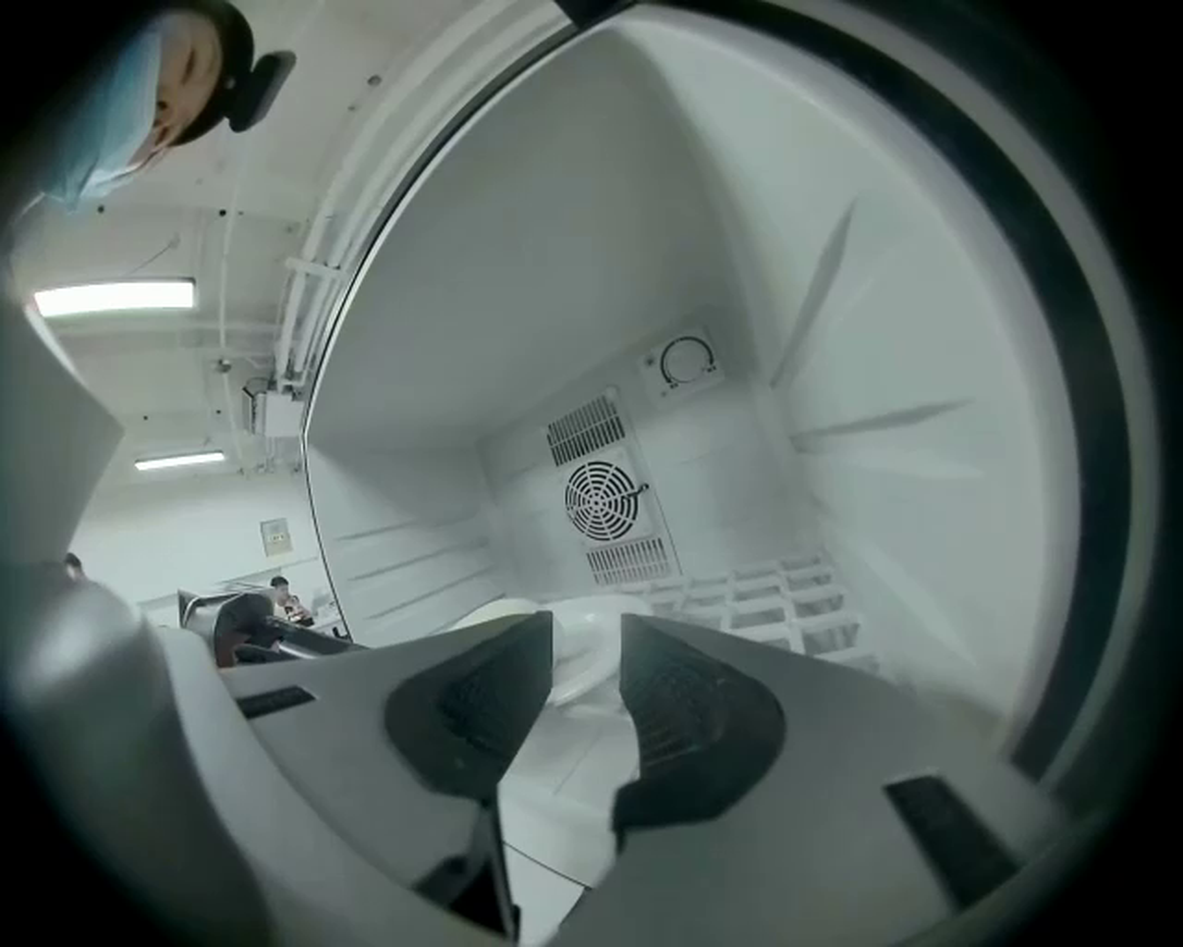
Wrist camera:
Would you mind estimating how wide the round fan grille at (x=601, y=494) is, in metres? 0.077
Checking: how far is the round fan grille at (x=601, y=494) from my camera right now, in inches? 10.6
